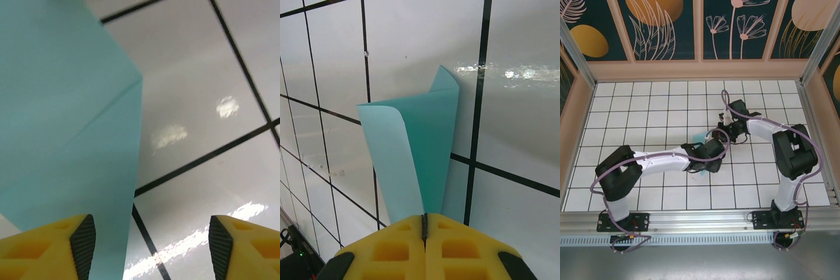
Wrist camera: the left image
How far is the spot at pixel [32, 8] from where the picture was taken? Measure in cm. 13.5
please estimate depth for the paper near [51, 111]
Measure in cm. 13.4
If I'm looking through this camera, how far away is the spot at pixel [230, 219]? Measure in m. 0.082
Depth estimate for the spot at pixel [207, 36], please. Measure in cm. 14.1
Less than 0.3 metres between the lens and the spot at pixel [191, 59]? Yes.
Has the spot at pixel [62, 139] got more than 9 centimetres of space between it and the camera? Yes.
